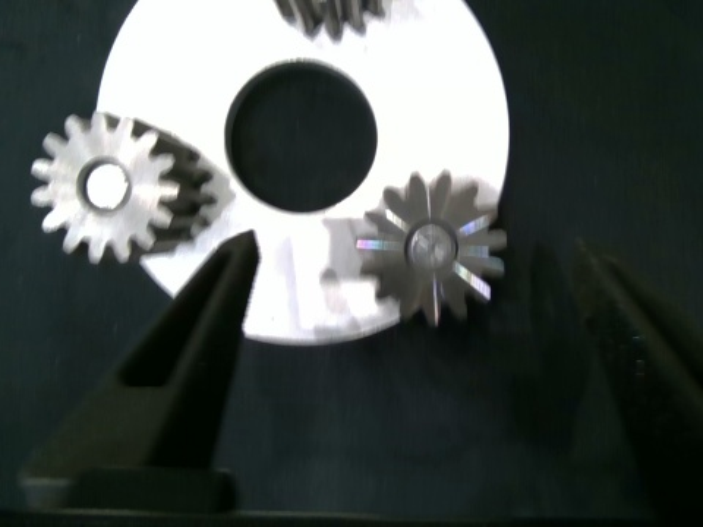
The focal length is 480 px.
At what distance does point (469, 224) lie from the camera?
13.4 cm

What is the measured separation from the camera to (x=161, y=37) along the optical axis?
0.160 m

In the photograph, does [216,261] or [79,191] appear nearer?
[216,261]

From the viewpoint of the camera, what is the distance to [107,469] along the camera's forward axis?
2.61 inches

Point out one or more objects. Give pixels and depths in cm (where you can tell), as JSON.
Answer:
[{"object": "larger gear", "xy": [429, 245], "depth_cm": 13.4}, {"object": "white ring-shaped disc", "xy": [463, 101]}]

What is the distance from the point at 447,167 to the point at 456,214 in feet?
0.099

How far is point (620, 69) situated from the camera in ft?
0.521

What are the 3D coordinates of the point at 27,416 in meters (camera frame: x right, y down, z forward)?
(-0.121, 0.057, 0.182)

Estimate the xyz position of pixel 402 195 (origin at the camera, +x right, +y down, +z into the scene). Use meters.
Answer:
(0.015, -0.020, 0.141)

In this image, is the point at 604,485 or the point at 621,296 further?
the point at 604,485

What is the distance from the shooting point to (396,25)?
0.157 m

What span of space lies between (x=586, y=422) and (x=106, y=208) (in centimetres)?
17.5

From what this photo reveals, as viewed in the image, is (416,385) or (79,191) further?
(416,385)

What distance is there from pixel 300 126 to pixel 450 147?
0.170 ft

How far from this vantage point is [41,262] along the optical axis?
0.580 ft

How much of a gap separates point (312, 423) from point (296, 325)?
3.8 centimetres

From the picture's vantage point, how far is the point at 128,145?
0.135 metres

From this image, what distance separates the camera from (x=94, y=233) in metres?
0.139
